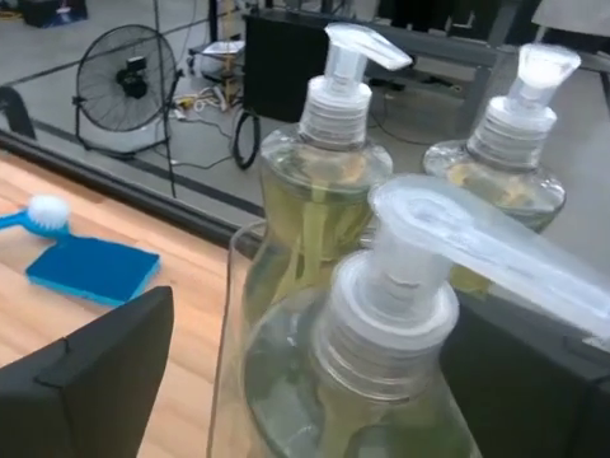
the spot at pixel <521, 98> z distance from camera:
17 centimetres.
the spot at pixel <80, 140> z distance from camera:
205 centimetres.
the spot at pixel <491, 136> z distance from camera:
18 centimetres.
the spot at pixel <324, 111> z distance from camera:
17 centimetres.
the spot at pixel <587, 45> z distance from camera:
401 centimetres.
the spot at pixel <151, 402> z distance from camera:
9 centimetres.
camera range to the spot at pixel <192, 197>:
185 centimetres.
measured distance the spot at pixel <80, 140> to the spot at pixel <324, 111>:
226 centimetres.
